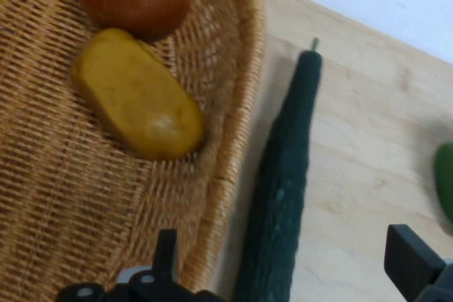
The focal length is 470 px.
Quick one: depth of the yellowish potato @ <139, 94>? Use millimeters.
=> 289 mm
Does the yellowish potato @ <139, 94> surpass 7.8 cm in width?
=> No
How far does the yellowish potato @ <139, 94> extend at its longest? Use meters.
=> 0.093 m
